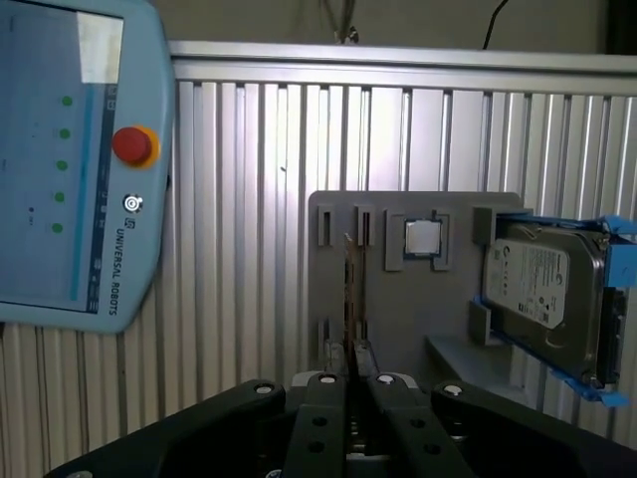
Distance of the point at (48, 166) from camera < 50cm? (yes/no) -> yes
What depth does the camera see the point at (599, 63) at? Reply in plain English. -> The camera's distance to the point at (599, 63) comes out to 37.5cm.
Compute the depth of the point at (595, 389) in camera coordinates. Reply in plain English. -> Measured from the camera, the point at (595, 389) is 24.9cm away.
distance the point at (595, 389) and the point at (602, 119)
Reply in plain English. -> The straight-line distance between the point at (595, 389) and the point at (602, 119) is 27.4cm.
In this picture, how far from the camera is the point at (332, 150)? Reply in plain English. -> The camera sees the point at (332, 150) at a depth of 37.8cm.
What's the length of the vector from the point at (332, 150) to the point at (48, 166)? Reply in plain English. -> Between the point at (332, 150) and the point at (48, 166), the distance is 25.5cm.
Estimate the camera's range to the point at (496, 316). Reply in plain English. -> In this image, the depth of the point at (496, 316) is roughly 36.2cm.
